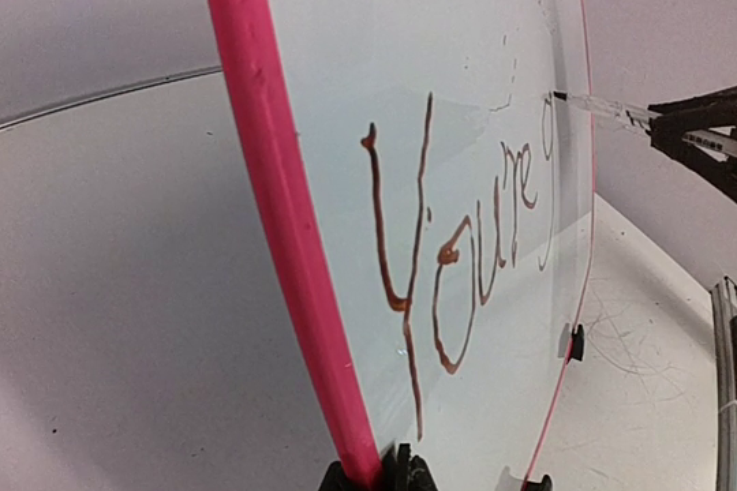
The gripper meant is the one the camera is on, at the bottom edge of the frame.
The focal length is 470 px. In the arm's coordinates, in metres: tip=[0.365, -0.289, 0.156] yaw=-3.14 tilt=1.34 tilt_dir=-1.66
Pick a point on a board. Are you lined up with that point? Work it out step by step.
Board: at (397, 53)
Spot straight below the gripper: (382, 475)
Gap right in the picture ≈ -0.026 m, after correcting for the viewing angle (in raw pixels, the point is right of the landing spot)
Gap up in the picture ≈ 0.044 m
Picture right, in the arm's axes = (cos(yaw), sin(yaw)) = (cos(-3.14), sin(-3.14)) = (-1.000, -0.002)
Picture up, in the arm's axes = (-sin(yaw), cos(yaw)) = (0.002, -1.000)
Move = gap right · picture right + gap up · picture up = -0.026 · (-1.000, -0.002) + 0.044 · (0.002, -1.000) = (0.026, -0.044) m
Goal = tip + move = (0.365, -0.289) + (0.026, -0.044) = (0.391, -0.333) m
Length of the move = √(0.026² + (-0.044)²) = 0.051 m
Lined up (within 0.02 m)? 0.051 ≥ 0.02, so no
